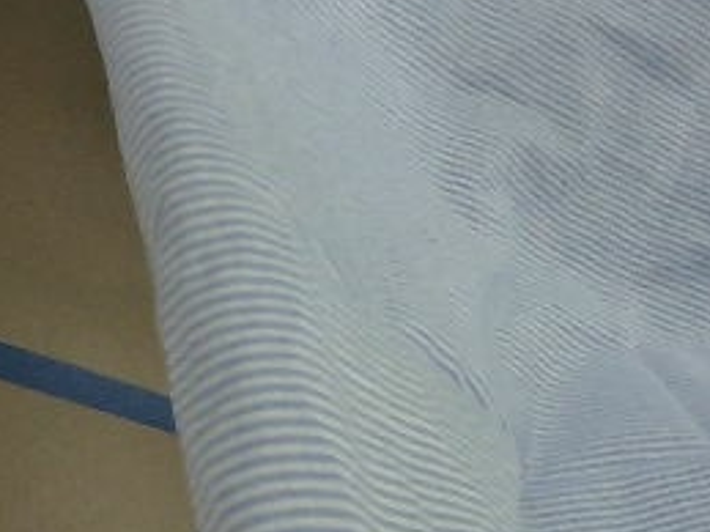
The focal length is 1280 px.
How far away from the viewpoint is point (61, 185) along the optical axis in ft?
1.105

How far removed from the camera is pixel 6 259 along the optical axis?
333 mm

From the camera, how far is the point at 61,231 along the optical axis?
0.339 meters

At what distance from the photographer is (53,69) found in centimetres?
32.9

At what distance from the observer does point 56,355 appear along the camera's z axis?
13.43 inches

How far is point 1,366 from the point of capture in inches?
13.13

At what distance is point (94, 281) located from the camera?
0.344 meters

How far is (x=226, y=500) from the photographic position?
0.162 metres

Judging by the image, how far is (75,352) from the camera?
34.3cm
